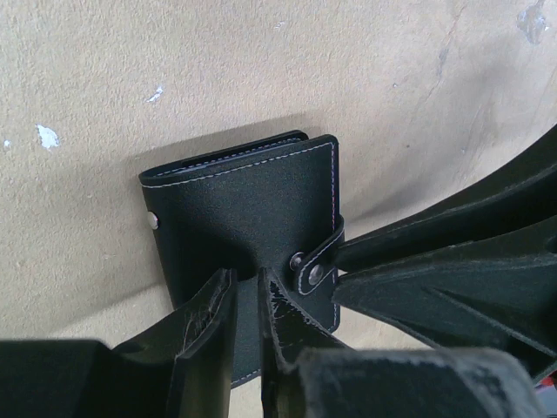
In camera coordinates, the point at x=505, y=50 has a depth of 23 cm.
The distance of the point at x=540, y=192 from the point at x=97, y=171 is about 16 cm.
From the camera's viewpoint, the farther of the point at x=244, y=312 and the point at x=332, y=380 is the point at x=244, y=312.
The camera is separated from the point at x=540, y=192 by 14 cm.
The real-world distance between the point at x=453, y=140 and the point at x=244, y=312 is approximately 16 cm.
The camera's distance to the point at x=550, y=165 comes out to 14 cm.
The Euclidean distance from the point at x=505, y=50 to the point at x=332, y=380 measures 26 cm.
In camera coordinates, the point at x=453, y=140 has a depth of 23 cm.
